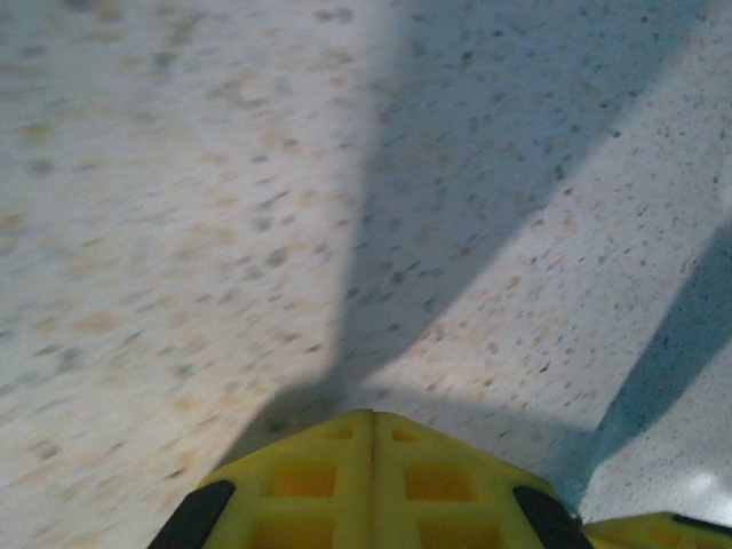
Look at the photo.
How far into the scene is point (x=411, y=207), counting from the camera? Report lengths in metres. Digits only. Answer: 0.097
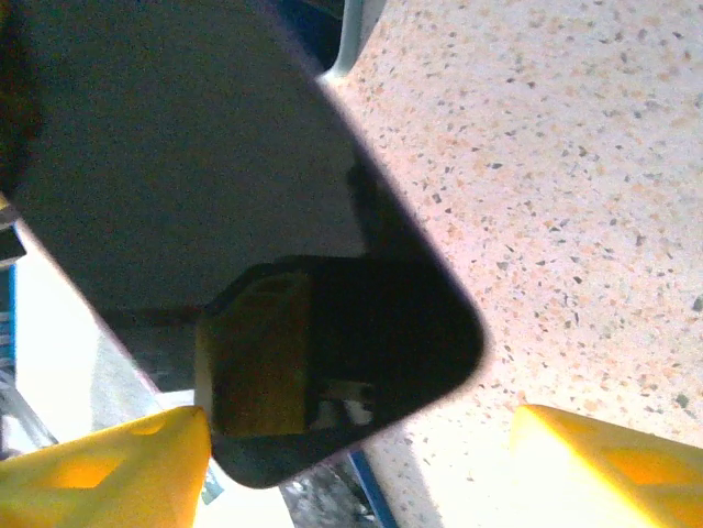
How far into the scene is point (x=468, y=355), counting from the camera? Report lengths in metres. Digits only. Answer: 0.080
